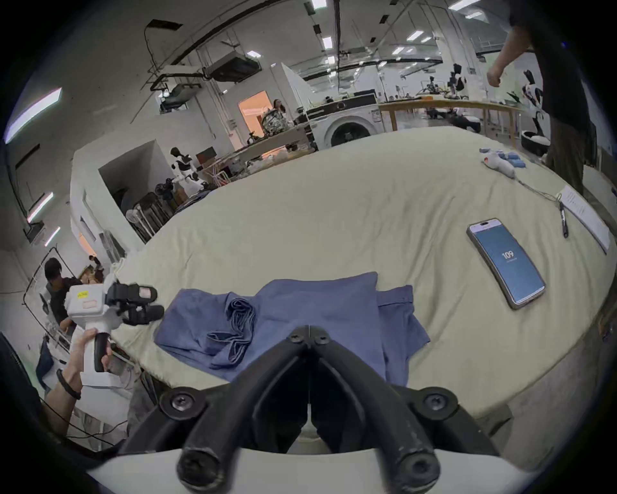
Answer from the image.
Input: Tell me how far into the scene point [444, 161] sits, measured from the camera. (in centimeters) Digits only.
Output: 40
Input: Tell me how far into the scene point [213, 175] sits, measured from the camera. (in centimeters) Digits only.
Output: 402
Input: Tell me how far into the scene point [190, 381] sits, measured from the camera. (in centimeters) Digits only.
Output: 19
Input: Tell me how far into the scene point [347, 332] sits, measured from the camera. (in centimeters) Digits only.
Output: 14
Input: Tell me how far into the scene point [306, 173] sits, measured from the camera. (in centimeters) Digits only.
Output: 69
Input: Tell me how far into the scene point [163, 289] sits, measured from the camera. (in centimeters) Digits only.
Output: 40
